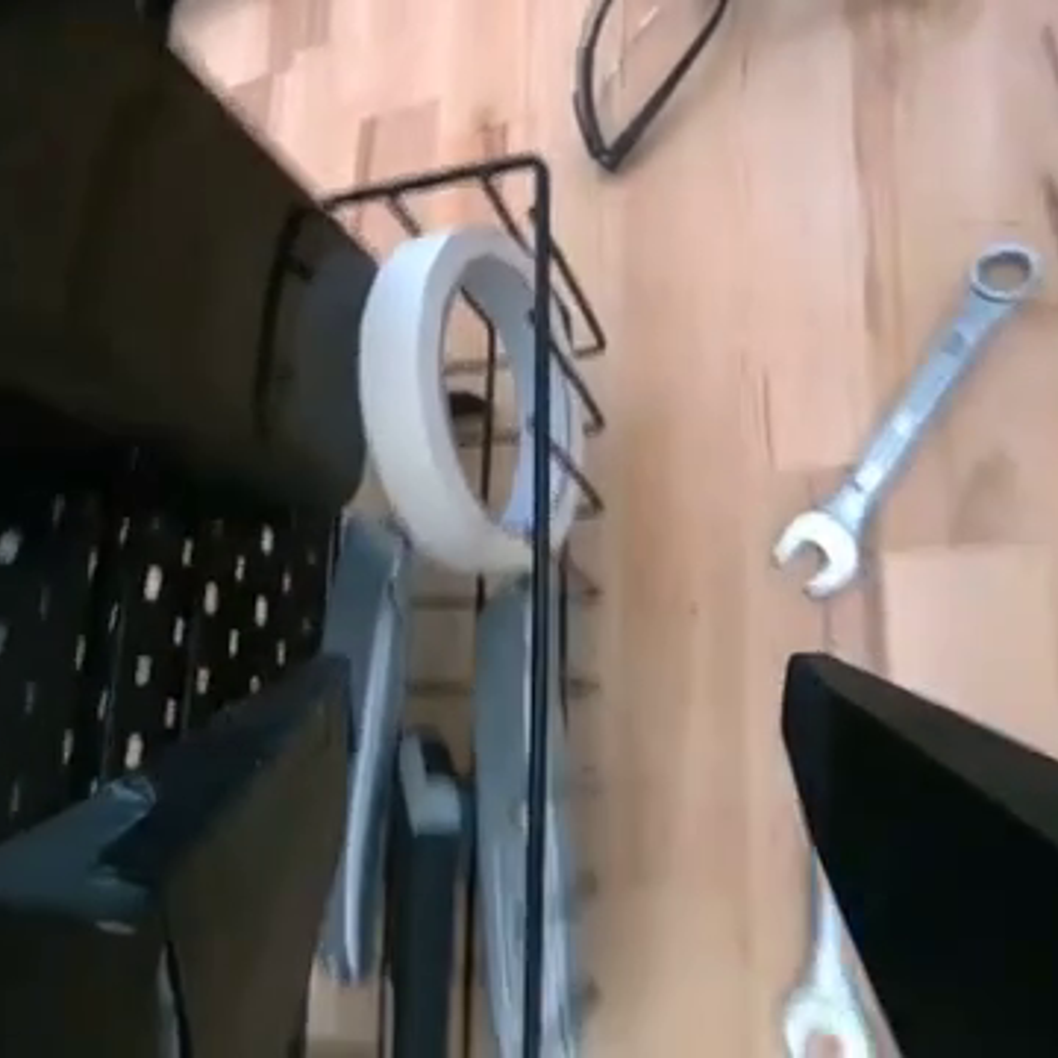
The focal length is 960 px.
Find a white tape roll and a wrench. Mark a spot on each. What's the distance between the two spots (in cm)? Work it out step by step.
White tape roll: pixel (465, 260), depth: about 26.5 cm
Wrench: pixel (830, 527), depth: about 31.0 cm
Offset across the image: about 13.9 cm
Depth offset = 31.0 - 26.5 = 4.5 cm
Straight-line distance = sqrt(offset across the image^2 + depth offset^2) = sqrt(13.9^2 + 4.5^2) = 14.6 cm
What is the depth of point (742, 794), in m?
0.306
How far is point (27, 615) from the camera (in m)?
0.251
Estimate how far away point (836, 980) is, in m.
0.278
